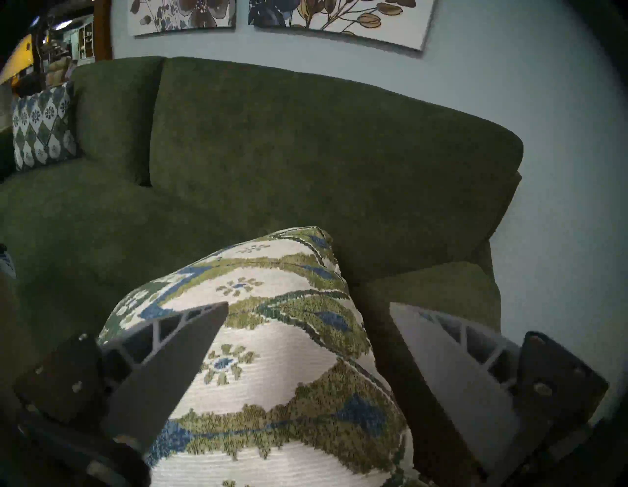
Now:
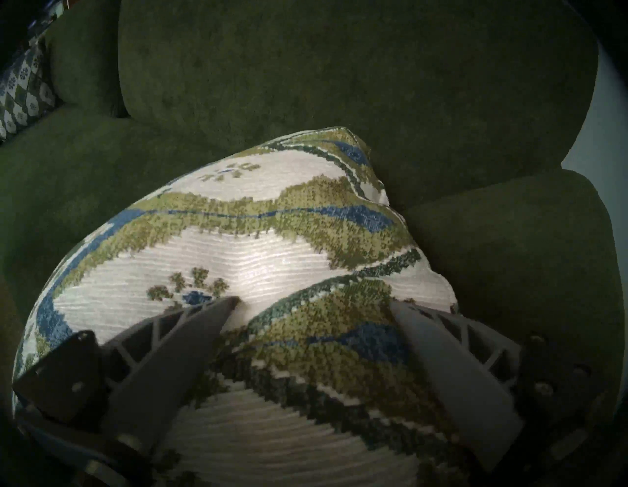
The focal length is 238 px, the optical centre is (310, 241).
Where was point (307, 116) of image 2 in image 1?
[296, 217]
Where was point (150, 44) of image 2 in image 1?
[184, 139]
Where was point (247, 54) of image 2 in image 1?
[260, 170]
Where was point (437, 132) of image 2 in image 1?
[378, 235]
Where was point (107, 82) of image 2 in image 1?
[137, 154]
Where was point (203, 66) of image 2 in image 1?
[227, 170]
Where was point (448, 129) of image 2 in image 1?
[385, 234]
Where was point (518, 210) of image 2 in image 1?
[418, 287]
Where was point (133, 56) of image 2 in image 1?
[167, 142]
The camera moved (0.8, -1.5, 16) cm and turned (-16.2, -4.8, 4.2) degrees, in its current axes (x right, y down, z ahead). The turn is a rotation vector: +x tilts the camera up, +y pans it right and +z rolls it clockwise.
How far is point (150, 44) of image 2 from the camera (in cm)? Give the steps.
In image 1: (184, 139)
Lens distortion: too large to triangulate
Depth ≈ 40.9 cm
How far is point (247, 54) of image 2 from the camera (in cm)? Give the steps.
In image 1: (260, 170)
Lens distortion: too large to triangulate
Depth ≈ 34.7 cm
